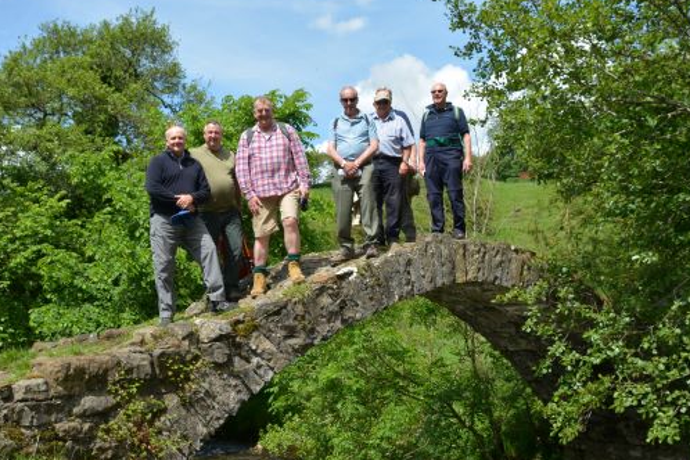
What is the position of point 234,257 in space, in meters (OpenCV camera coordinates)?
(-1.02, 0.25, 7.47)

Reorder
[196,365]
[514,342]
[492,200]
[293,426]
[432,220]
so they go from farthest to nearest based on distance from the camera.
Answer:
[492,200], [293,426], [514,342], [432,220], [196,365]

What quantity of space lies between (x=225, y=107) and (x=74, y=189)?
721 cm

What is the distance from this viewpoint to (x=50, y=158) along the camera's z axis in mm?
21056

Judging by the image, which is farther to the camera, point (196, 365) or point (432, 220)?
point (432, 220)

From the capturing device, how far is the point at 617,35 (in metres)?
6.96

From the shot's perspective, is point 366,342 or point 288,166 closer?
point 288,166

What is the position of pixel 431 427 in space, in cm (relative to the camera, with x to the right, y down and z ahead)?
(124, 282, 1157)

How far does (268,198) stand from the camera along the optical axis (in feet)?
22.8

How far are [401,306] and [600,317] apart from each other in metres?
5.14

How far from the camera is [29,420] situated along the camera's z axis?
5.57 metres

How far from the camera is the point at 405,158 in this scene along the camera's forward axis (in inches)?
292

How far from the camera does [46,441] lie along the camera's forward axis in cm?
564

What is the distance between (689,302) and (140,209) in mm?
10774

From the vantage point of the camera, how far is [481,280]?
8583mm

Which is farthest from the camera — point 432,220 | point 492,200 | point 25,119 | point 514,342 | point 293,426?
point 25,119

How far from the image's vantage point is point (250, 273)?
8047 millimetres

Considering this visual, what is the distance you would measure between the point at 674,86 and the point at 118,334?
5214 millimetres

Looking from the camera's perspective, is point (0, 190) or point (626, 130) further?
point (0, 190)

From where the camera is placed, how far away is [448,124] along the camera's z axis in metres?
7.97

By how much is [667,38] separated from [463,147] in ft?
6.93

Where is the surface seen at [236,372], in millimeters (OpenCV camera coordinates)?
(-890, 1162, 6632)

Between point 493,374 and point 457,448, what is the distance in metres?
1.22
